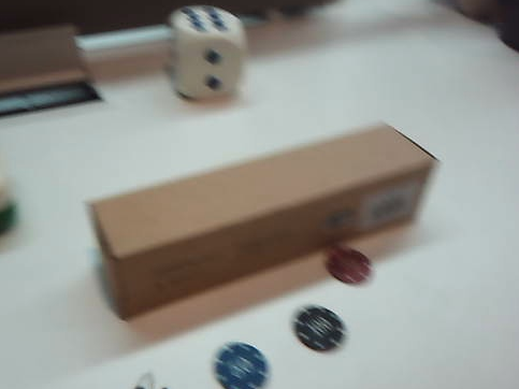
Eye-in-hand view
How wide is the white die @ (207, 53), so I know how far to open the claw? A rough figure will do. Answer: 9 cm
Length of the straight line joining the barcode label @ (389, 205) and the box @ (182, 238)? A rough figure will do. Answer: 20 cm
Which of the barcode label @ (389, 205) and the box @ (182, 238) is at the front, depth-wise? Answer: the box
